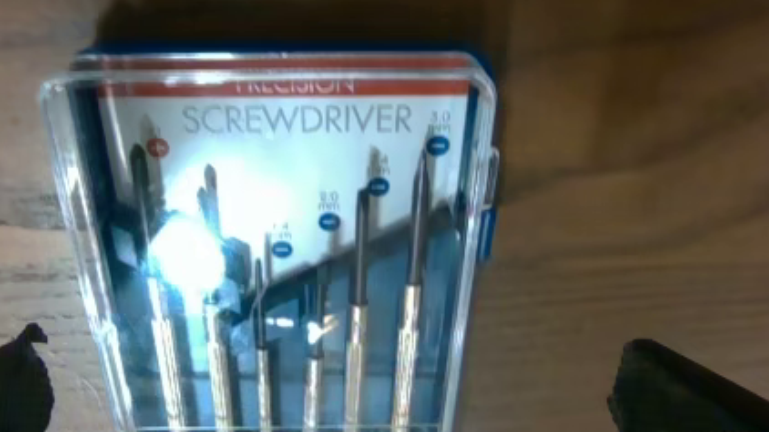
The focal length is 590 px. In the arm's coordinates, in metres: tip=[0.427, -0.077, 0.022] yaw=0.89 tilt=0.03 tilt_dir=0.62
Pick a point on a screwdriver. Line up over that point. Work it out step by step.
Screwdriver: pixel (410, 305)
Where the gripper would land: (322, 287)
Error right in the image ≈ 0.017 m
Error up in the image ≈ -0.004 m
Image right, in the arm's axes = (cos(yaw), sin(yaw)) = (cos(0.89), sin(0.89)) = (0.629, 0.777)
Image up, in the arm's axes = (-sin(yaw), cos(yaw)) = (-0.777, 0.629)
Move = error right * image right + error up * image up = 0.017 * (0.629, 0.777) + (-0.004) * (-0.777, 0.629) = (0.014, 0.011) m
Goal = tip + move = (0.427, -0.077) + (0.014, 0.011) = (0.441, -0.066) m
Distance to move = sqrt(0.014^2 + 0.011^2) = 0.018 m
Lined up before the move (within 0.02 m)? 0.018 < 0.02, so yes
